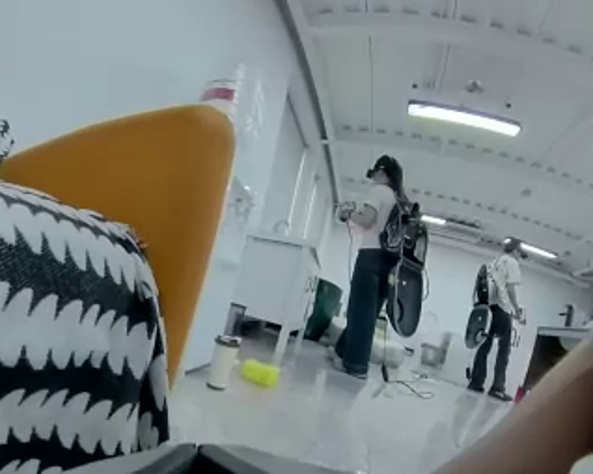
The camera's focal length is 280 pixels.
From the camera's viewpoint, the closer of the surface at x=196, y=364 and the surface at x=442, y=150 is the surface at x=196, y=364.
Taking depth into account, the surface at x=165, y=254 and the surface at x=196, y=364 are 0.86 m apart.
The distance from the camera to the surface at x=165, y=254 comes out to 0.27 m.
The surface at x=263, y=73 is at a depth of 2.22 m.
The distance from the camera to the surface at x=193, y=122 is 0.31 m.
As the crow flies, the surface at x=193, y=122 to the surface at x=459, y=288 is 6.22 m.
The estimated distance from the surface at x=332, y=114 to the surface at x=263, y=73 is 2.25 m.
